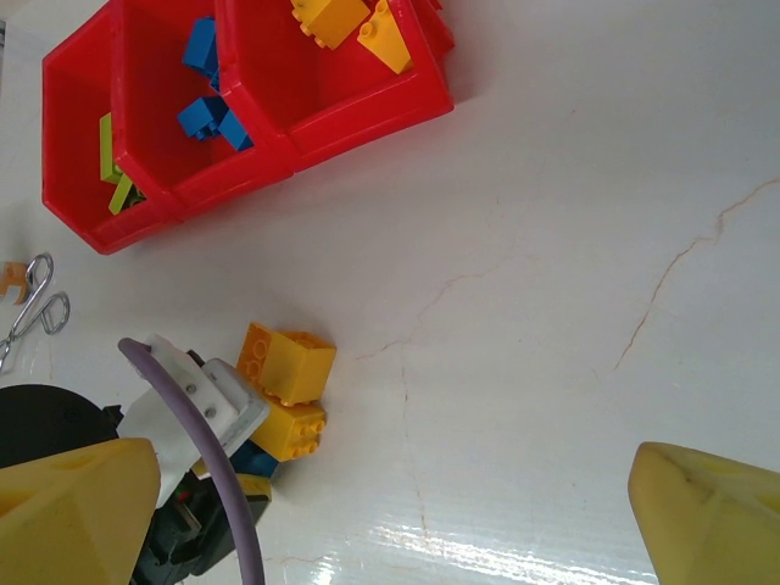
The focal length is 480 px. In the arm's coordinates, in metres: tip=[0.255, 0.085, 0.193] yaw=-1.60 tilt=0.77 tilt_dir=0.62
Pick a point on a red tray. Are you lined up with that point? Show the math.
Red tray: pixel (367, 122)
Going straight down, the gripper lands at: (570, 393)
Offset right in the image ≈ -0.103 m
Offset up in the image ≈ 0.158 m
Image right, in the arm's axes = (cos(yaw), sin(yaw)) = (cos(-1.60), sin(-1.60)) = (-0.029, -1.000)
Image up, in the arm's axes = (-sin(yaw), cos(yaw)) = (1.000, -0.029)
Move = offset right × image right + offset up × image up = -0.103 × (-0.029, -1.000) + 0.158 × (1.000, -0.029) = (0.161, 0.098) m
Goal = tip + move = (0.255, 0.085) + (0.161, 0.098) = (0.416, 0.183) m
Length of the move = √(0.161² + 0.098²) = 0.188 m
Lined up (within 0.02 m)? 0.188 ≥ 0.02, so no
